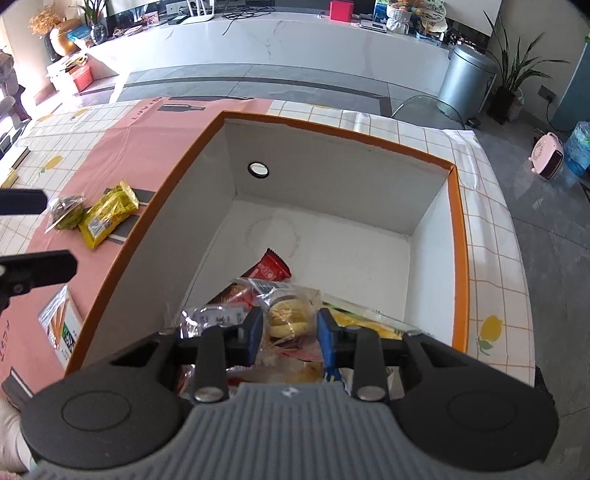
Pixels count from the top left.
Looking at the spot at column 458, row 243 and the spot at column 317, row 12, the one further back is the spot at column 317, row 12.
Measured from the camera, the spot at column 326, row 63 is 1318 millimetres away.
The image puts the spot at column 387, row 176 at a depth of 237 millimetres.
The image puts the spot at column 243, row 52 at a depth of 1332 millimetres.
The spot at column 119, row 118 is at a depth of 433 millimetres.
